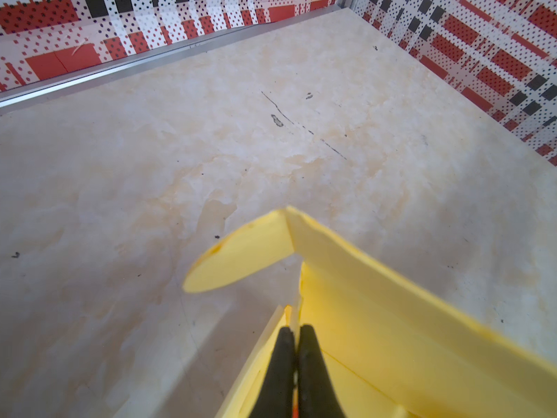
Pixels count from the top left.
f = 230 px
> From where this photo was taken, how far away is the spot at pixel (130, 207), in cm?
22.1 cm
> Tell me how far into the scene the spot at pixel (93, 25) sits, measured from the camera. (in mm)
298 mm
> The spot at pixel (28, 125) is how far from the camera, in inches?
9.4 in
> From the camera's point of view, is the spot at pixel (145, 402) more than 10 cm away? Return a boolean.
true
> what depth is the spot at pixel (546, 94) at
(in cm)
40.5 cm
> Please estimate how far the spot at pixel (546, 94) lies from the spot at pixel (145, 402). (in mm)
718 mm
